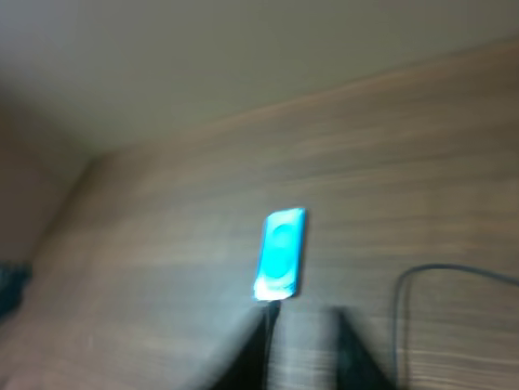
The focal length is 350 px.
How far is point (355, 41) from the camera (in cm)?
63.5
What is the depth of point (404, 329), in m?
0.40
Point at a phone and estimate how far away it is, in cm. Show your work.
Pixel: (283, 225)
Edges: (273, 299), (286, 210)
Size in the image = sqrt((286 - 273)^2 + (299 - 210)^2) = 90 px
True size: about 14.5 cm
Depth = focal length * true size / size in the image = 350 * 14.5 / 90 = 56.4 cm
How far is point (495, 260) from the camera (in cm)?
40.2
